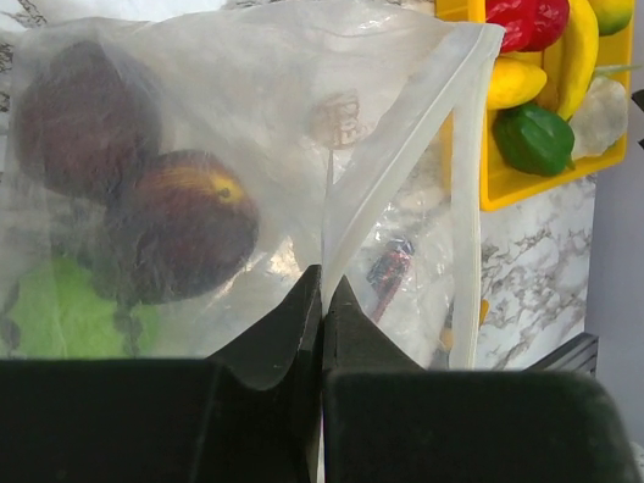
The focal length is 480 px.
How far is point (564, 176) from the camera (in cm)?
58.7
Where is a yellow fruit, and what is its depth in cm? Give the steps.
Position in the image: (518, 81)
Endpoints: (512, 106), (522, 61)
Size in the image = sqrt((522 - 512)^2 + (106 - 61)^2) = 46 px
Real size: about 4.8 cm
Distance = focal length * real size / size in the image = 480 * 4.8 / 46 = 50.1 cm
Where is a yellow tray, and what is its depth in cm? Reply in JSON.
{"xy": [505, 184], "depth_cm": 54.7}
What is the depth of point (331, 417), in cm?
3.2
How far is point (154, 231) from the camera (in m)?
0.285
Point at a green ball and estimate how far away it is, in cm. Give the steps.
Position in the image: (55, 318)
Endpoints: (6, 305), (156, 311)
Size in the image = sqrt((156 - 6)^2 + (311 - 305)^2) = 150 px
Real size: about 8.7 cm
Distance = focal length * real size / size in the image = 480 * 8.7 / 150 = 27.8 cm
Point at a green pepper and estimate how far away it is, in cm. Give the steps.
Position in the image: (534, 139)
Endpoints: (496, 124), (570, 156)
Size in the image = sqrt((570 - 496)^2 + (156 - 124)^2) = 81 px
Real size: about 9.4 cm
Distance = focal length * real size / size in the image = 480 * 9.4 / 81 = 55.7 cm
